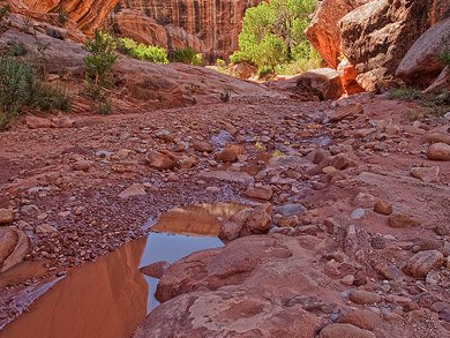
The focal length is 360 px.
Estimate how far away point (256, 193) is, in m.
3.805
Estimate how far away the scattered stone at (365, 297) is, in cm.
192.2
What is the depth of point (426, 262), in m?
2.115
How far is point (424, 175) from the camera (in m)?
3.600
